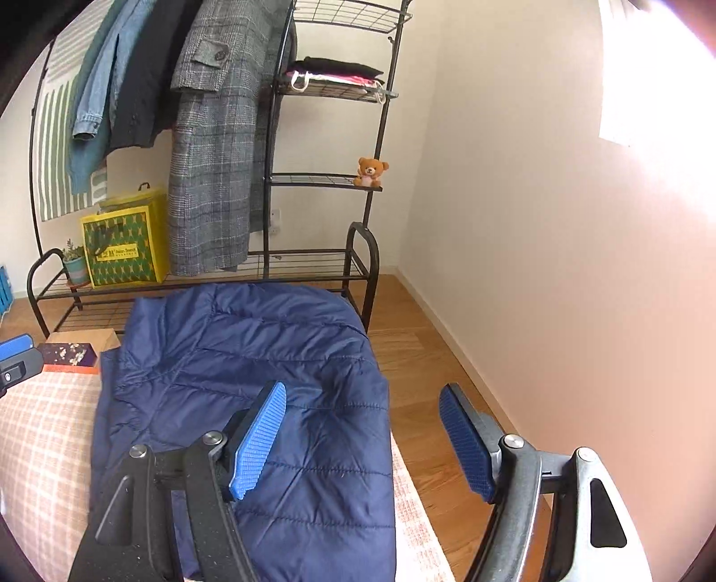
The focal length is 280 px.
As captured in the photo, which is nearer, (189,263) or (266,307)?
(266,307)

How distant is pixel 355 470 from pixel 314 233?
1190 millimetres

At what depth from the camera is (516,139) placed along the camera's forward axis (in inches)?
25.49

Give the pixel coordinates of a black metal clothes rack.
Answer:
(313, 264)

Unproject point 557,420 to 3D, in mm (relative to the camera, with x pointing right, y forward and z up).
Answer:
(560, 589, -312)

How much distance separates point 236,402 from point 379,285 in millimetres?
1227

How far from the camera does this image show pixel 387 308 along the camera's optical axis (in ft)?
4.151

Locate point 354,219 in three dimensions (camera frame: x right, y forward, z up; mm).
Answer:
(-26, 1268, 429)

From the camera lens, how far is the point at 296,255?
1080mm

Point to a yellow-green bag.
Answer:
(120, 241)

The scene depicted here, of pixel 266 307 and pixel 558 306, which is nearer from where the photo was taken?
pixel 266 307

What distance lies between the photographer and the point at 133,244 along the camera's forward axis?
24.87 inches

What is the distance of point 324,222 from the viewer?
1.239m

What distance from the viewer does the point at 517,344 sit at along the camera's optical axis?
75.6cm

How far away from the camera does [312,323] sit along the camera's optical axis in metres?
0.318

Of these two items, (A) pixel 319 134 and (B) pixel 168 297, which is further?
(A) pixel 319 134

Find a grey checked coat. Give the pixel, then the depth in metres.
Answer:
[215,156], 0.537 metres

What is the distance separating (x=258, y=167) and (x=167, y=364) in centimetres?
67.7

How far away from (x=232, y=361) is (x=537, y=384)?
2.608 ft

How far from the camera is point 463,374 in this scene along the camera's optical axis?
3.213 ft

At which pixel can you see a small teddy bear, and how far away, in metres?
(371,170), 0.775 metres
